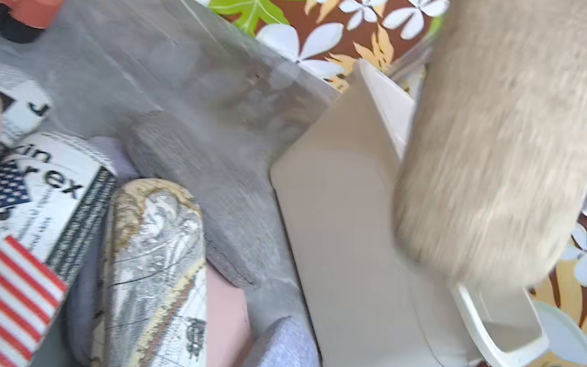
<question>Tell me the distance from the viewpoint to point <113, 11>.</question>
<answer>46.7 cm.</answer>
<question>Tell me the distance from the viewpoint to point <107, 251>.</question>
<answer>26.8 cm.</answer>
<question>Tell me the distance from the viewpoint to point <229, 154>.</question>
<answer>49.3 cm.</answer>
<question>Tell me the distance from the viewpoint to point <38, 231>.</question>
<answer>24.4 cm.</answer>
